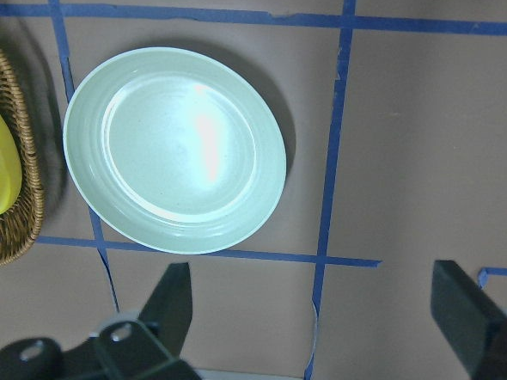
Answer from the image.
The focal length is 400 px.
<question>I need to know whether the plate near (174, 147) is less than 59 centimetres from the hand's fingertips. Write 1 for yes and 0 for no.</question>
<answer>1</answer>
